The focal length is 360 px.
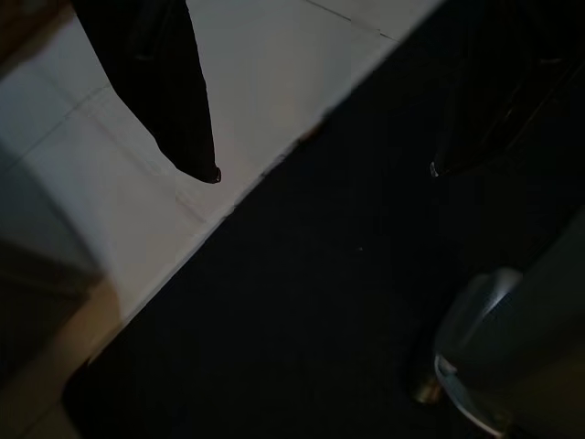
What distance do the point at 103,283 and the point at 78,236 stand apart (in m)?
0.154

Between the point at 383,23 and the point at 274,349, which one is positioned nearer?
the point at 274,349

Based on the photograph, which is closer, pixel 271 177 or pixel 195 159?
pixel 195 159

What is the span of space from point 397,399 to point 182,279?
1.416 feet

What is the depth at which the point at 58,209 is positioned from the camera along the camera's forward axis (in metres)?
0.864

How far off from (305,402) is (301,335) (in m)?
0.103

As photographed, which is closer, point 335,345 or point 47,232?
point 335,345

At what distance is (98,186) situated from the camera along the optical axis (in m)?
0.859

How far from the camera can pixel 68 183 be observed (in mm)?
891

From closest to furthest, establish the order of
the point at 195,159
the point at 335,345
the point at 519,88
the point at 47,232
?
1. the point at 519,88
2. the point at 195,159
3. the point at 335,345
4. the point at 47,232

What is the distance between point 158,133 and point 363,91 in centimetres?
77.4

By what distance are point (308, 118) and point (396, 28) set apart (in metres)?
0.302

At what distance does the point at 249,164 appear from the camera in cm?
77.9

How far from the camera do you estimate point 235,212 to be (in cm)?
73.8

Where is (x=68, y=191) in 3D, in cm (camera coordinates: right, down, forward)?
(-54.8, -7.8, 88.0)

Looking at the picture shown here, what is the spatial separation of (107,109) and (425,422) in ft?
3.280

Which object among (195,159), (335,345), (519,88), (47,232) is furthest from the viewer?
(47,232)

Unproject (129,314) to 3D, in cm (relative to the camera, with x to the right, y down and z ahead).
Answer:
(-31.7, 17.4, 69.9)

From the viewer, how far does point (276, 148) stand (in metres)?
0.781

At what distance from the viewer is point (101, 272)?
0.759m

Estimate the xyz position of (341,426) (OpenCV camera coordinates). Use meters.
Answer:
(0.072, 0.307, 0.548)

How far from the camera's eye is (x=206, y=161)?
0.103 meters

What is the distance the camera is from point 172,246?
73.5cm
